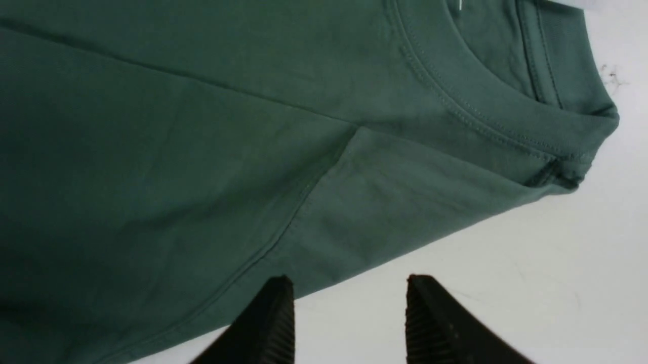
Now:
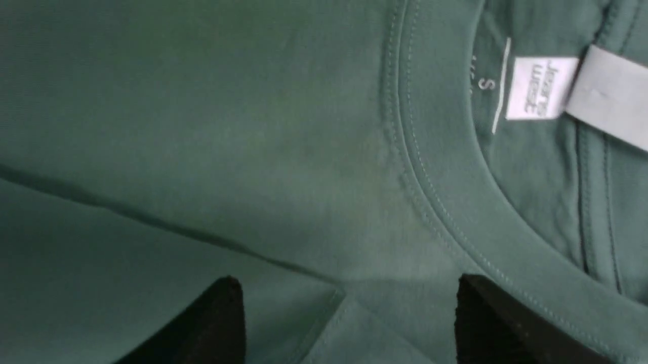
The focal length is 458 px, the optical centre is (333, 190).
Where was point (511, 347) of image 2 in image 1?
on the gripper
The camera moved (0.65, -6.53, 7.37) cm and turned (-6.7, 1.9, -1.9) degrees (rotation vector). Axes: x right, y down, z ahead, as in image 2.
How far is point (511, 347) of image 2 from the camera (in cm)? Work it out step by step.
Same point in image 1: it moves with the camera, so can't triangulate
Depth by eye ≈ 8.6 cm
